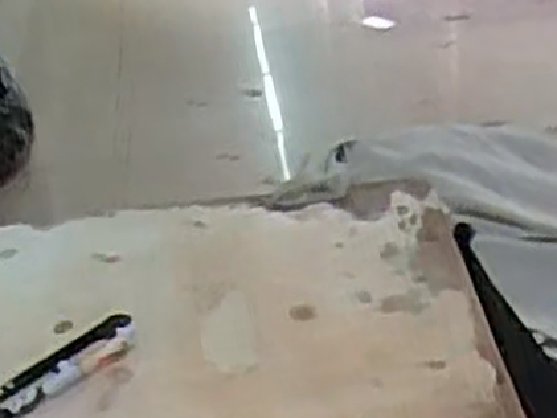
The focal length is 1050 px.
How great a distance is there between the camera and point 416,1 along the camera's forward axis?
2.620m

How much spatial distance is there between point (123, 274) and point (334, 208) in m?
0.116

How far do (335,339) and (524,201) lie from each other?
0.349m

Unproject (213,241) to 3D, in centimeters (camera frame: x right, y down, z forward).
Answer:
(-3.3, 1.7, 53.2)

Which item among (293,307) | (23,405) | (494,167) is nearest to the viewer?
(23,405)

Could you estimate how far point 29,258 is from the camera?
530mm

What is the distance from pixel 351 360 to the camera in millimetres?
447

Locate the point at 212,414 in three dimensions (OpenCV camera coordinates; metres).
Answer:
(-0.027, 0.084, 0.425)

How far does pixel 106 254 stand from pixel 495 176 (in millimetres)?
354

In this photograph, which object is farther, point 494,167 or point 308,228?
point 494,167

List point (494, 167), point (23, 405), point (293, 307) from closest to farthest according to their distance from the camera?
point (23, 405) → point (293, 307) → point (494, 167)

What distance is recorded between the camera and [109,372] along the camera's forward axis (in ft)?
1.486

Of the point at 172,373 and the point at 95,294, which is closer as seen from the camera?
the point at 172,373

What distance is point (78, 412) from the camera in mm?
432

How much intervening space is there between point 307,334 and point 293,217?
0.092 m

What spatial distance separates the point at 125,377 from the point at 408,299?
0.134 m

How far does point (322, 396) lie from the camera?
43.1 centimetres

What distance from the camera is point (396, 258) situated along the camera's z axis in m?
0.509

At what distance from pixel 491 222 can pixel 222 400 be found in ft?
1.186

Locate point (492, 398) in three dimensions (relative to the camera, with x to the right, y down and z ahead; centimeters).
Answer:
(8.7, 7.7, 42.4)

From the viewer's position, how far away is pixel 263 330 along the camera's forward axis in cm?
46.8

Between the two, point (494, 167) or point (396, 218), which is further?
point (494, 167)

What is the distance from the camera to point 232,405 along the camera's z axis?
43.0 centimetres
